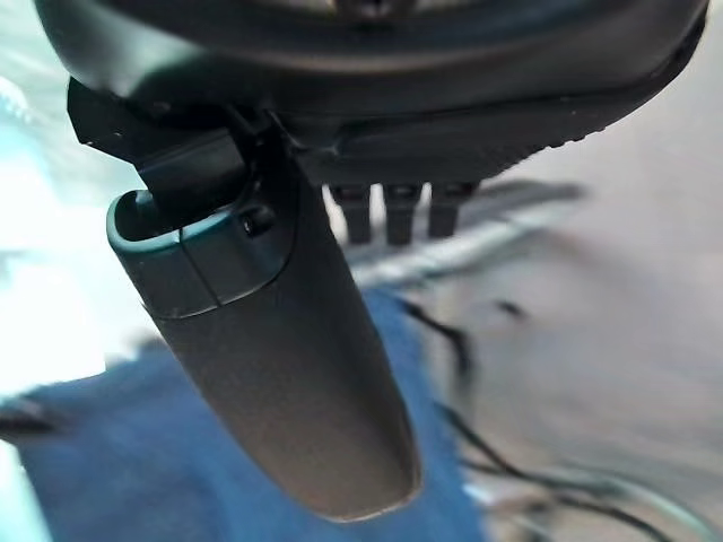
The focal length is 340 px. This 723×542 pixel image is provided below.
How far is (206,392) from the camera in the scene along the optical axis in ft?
0.217

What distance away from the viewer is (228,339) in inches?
2.41

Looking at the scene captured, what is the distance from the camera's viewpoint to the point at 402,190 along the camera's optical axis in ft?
0.305

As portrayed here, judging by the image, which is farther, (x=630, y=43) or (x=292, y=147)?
(x=292, y=147)

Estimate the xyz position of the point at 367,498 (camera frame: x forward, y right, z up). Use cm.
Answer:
(8.2, 0.2, -5.2)

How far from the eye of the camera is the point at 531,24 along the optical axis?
0.041 m

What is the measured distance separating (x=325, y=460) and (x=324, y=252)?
4.6cm

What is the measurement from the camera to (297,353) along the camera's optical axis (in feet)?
0.212

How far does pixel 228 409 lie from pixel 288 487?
2.6 centimetres

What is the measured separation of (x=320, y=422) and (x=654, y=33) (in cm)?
8.2

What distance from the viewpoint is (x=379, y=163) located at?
70 mm

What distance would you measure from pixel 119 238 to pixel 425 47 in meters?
0.055

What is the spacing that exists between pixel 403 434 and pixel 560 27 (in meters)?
0.081

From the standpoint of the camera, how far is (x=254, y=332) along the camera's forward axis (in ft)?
0.201

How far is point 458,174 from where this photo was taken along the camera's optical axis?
0.252 ft

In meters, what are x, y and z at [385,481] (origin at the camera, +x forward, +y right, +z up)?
(0.082, 0.006, -0.048)

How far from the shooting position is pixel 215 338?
0.200 ft

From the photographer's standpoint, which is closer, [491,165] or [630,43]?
[630,43]

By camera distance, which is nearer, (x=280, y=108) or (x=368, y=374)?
(x=280, y=108)

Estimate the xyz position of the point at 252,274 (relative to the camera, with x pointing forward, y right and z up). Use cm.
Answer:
(5.8, -1.8, 0.1)
